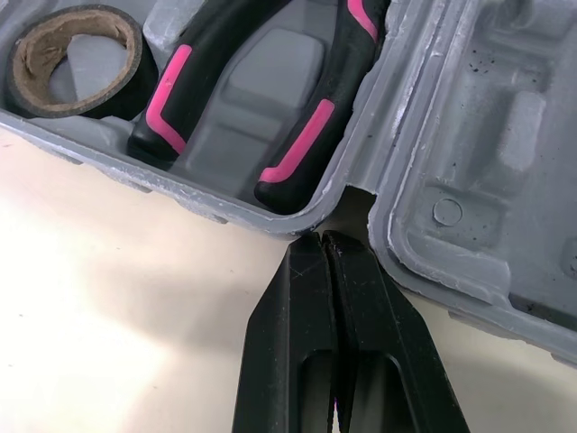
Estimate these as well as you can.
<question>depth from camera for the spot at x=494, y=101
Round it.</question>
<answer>About 10 centimetres from the camera.</answer>
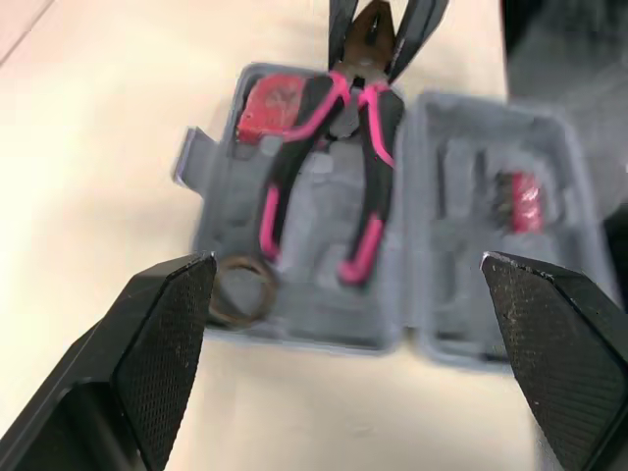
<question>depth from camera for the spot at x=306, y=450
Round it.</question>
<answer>About 19 centimetres from the camera.</answer>
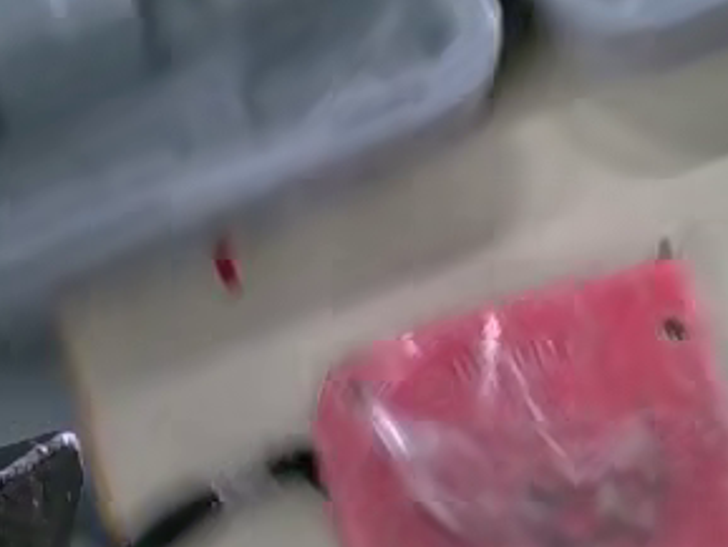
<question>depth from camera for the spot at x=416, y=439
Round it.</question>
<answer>About 13 centimetres from the camera.</answer>
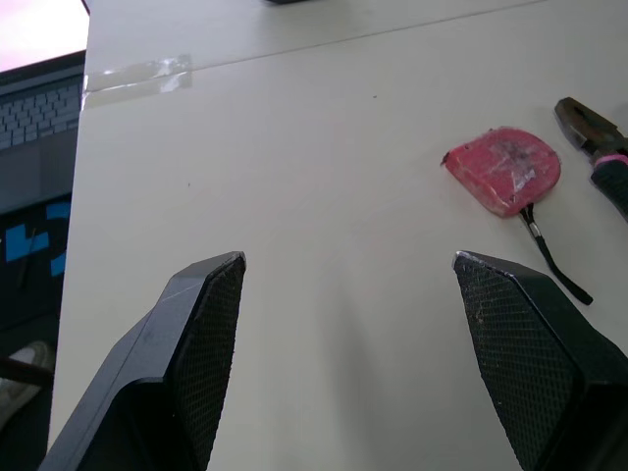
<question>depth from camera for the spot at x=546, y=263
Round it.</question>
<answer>About 22 centimetres from the camera.</answer>
